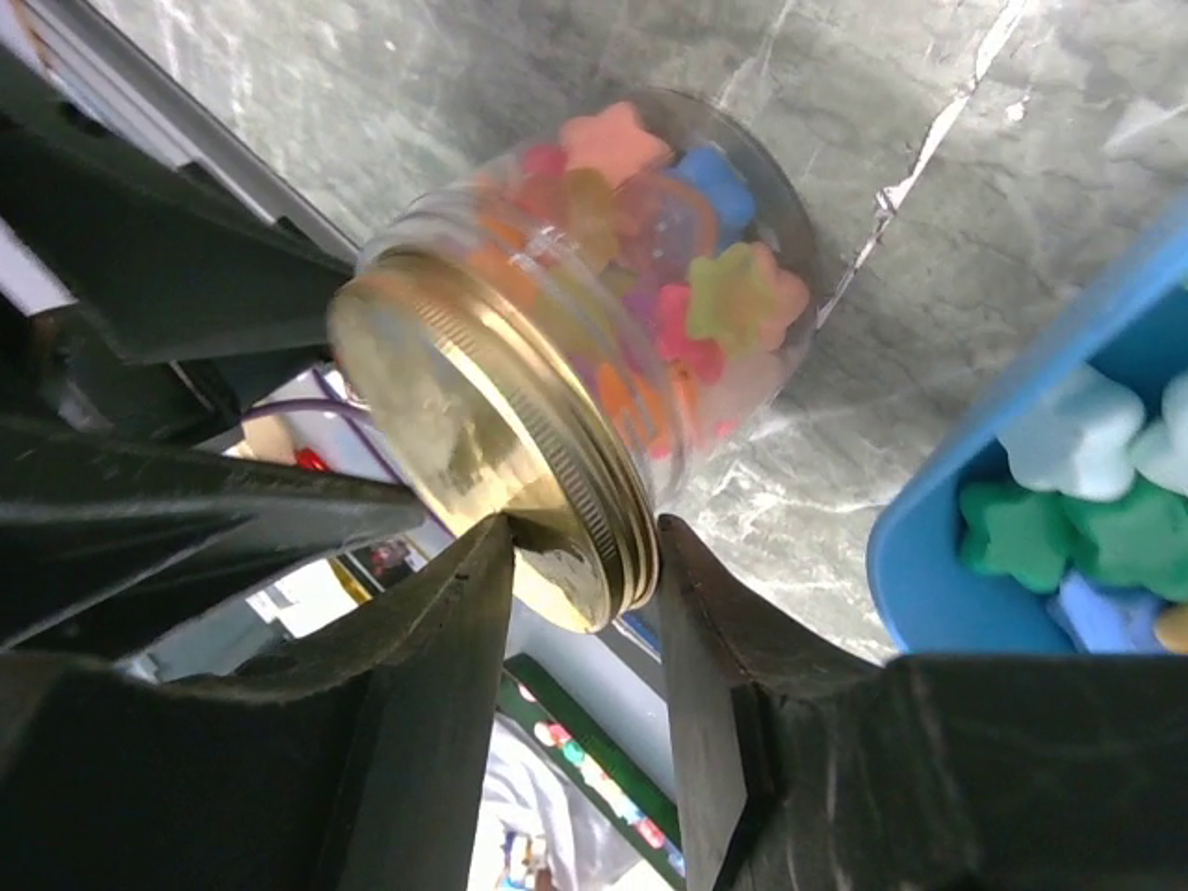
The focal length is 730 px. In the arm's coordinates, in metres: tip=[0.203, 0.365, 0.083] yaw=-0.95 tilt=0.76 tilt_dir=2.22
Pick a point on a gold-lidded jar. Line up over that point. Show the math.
Gold-lidded jar: pixel (505, 351)
Going straight down, the gripper lands at: (581, 531)
Gap right in the image ≈ -0.011 m
Gap up in the image ≈ 0.047 m
Image right, in the arm's axes = (cos(yaw), sin(yaw)) = (cos(-0.95), sin(-0.95)) = (0.582, -0.813)
Image up, in the arm's axes = (-sin(yaw), cos(yaw)) = (0.813, 0.582)
Move = gap right × image right + gap up × image up = -0.011 × (0.582, -0.813) + 0.047 × (0.813, 0.582) = (0.032, 0.036) m
New position = tip + move = (0.203, 0.365) + (0.032, 0.036) = (0.235, 0.401) m
Length of the move = √(0.032² + 0.036²) = 0.048 m
Lined up already (within 0.02 m)? 0.048 ≥ 0.02, so no
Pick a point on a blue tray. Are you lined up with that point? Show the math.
Blue tray: pixel (979, 617)
Going straight down, the gripper lands at: (581, 531)
Gap right in the image ≈ 0.068 m
Gap up in the image ≈ -0.005 m
Image right, in the arm's axes = (cos(yaw), sin(yaw)) = (cos(-0.95), sin(-0.95)) = (0.582, -0.813)
Image up, in the arm's axes = (-sin(yaw), cos(yaw)) = (0.813, 0.582)
Move = gap right × image right + gap up × image up = 0.068 × (0.582, -0.813) + (-0.005) × (0.813, 0.582) = (0.036, -0.058) m
New position = tip + move = (0.203, 0.365) + (0.036, -0.058) = (0.239, 0.307) m
Length of the move = √(0.036² + (-0.058)²) = 0.068 m
Lined up (within 0.02 m)? 0.068 ≥ 0.02, so no
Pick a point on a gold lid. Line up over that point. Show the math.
Gold lid: pixel (485, 413)
Going straight down, the gripper lands at: (581, 531)
Gap right in the image ≈ -0.010 m
Gap up in the image ≈ 0.037 m
Image right, in the arm's axes = (cos(yaw), sin(yaw)) = (cos(-0.95), sin(-0.95)) = (0.582, -0.813)
Image up, in the arm's axes = (-sin(yaw), cos(yaw)) = (0.813, 0.582)
Move = gap right × image right + gap up × image up = -0.010 × (0.582, -0.813) + 0.037 × (0.813, 0.582) = (0.024, 0.030) m
New position = tip + move = (0.203, 0.365) + (0.024, 0.030) = (0.227, 0.395) m
Length of the move = √(0.024² + 0.030²) = 0.038 m
Lined up already (within 0.02 m)? 0.038 ≥ 0.02, so no
